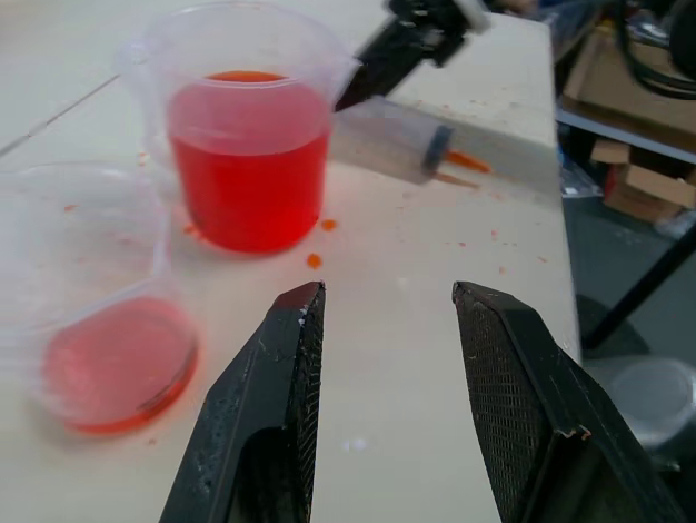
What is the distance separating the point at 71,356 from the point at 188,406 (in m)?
0.05

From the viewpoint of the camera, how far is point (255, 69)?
25.5 centimetres

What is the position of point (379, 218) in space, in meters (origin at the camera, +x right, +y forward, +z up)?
(0.021, 0.287, 0.028)

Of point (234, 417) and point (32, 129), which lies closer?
point (234, 417)

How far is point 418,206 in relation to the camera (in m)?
0.30

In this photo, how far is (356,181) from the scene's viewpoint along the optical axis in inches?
12.14

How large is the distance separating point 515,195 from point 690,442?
247mm

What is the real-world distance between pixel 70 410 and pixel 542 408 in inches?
7.34

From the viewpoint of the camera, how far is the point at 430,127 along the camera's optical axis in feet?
1.21

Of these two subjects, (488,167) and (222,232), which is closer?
(222,232)

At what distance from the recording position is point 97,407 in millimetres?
176

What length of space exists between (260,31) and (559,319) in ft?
0.77

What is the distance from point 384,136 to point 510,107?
0.497ft

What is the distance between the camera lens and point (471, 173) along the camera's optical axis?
33.1cm

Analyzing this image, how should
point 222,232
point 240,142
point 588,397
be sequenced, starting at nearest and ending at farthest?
point 588,397 → point 240,142 → point 222,232

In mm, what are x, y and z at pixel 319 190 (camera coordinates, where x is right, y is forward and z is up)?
(-17, 262, 42)

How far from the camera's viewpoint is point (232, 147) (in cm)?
20.4

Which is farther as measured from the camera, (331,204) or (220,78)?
(331,204)

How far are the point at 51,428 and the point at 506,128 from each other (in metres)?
0.38

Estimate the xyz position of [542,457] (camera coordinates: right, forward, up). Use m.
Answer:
(0.028, 0.062, -0.028)

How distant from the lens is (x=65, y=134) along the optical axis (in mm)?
314

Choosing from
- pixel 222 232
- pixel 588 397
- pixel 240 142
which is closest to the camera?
pixel 588 397

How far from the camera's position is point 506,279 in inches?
10.36
